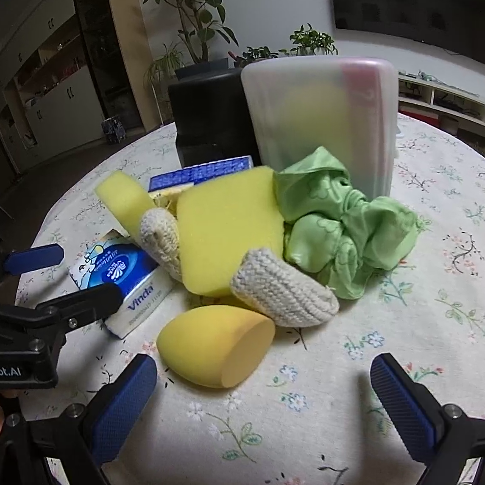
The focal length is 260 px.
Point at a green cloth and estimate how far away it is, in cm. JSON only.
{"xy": [343, 229], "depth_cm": 12.5}
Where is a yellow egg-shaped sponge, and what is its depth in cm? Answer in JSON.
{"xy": [216, 346], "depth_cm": 10.0}
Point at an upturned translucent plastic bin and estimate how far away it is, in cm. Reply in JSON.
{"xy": [321, 115], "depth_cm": 13.2}
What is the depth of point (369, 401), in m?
0.111
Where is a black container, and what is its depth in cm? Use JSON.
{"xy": [209, 115], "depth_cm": 16.4}
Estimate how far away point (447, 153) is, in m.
0.267
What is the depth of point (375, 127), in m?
0.130
